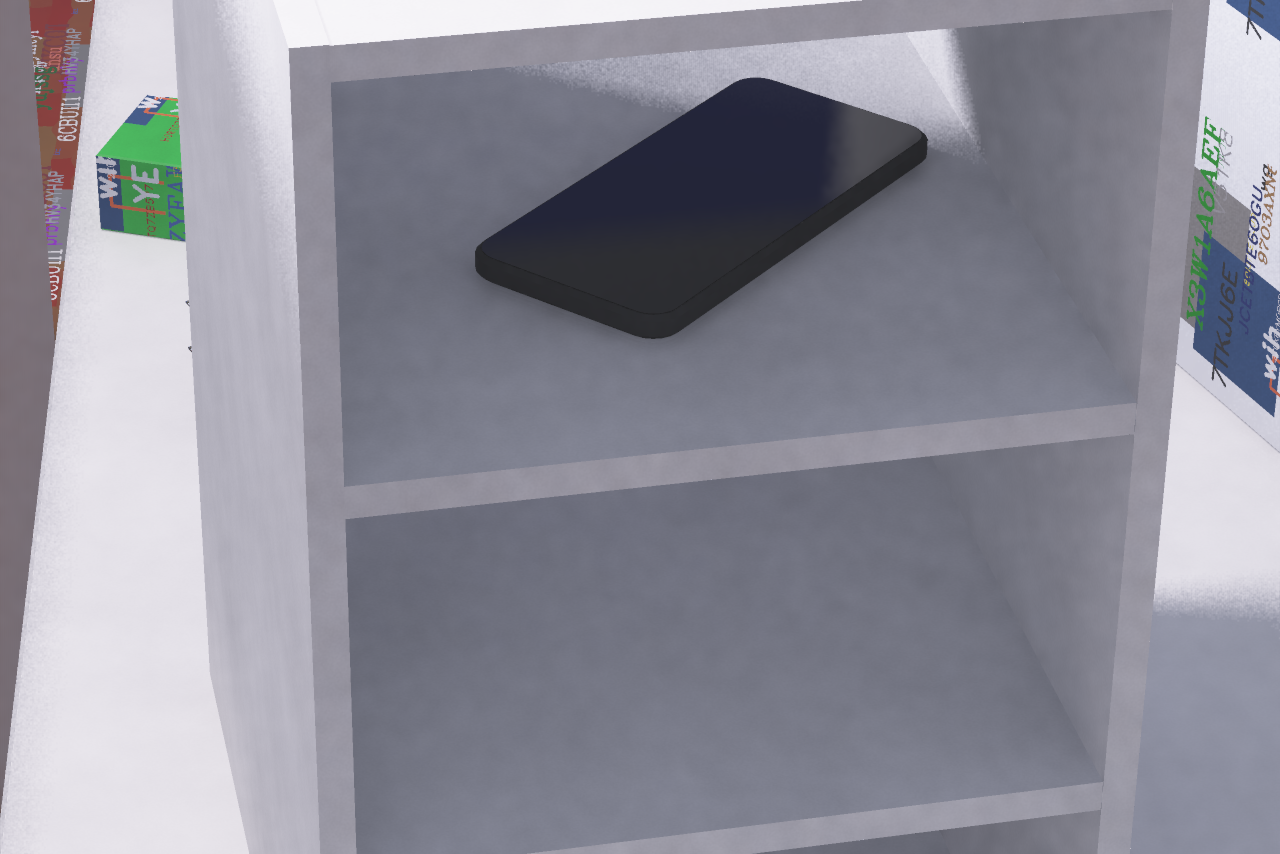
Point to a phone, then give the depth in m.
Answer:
[700,207], 1.214 m

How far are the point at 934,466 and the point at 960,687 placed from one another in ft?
0.43

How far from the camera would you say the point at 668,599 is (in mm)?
1286

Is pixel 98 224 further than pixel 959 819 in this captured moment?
Yes

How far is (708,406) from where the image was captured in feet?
3.71

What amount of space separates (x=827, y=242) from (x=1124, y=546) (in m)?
0.14

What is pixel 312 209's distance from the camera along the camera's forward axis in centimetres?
104.5

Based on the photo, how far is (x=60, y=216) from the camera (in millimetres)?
3159

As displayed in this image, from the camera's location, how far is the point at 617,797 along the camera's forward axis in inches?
47.06

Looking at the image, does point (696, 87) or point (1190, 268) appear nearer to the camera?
point (696, 87)

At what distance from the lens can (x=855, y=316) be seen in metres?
1.18

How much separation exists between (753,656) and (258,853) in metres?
0.21

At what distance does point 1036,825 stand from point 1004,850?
43 mm

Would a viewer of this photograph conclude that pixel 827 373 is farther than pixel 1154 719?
No

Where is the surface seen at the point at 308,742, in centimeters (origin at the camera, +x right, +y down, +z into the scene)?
(-9.6, 9.2, 115.5)

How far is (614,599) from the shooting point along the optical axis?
128.6cm

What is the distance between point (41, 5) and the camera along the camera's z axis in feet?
11.45

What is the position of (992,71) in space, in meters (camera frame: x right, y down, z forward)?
(0.110, -0.111, 1.242)
